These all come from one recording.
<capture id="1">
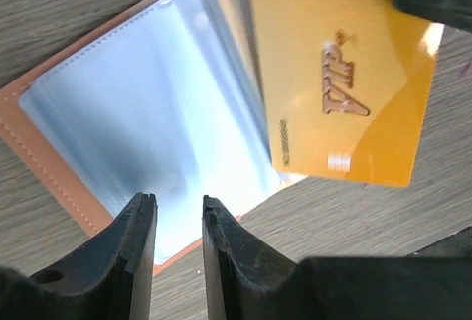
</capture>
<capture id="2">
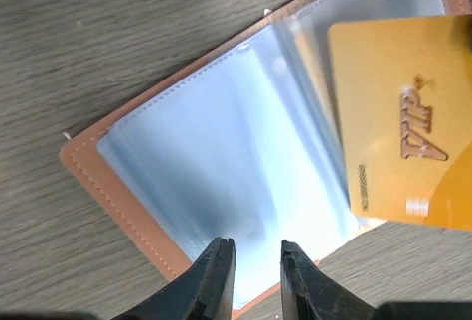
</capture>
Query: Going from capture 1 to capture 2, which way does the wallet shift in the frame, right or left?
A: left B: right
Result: B: right
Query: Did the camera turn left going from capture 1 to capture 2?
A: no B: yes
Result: B: yes
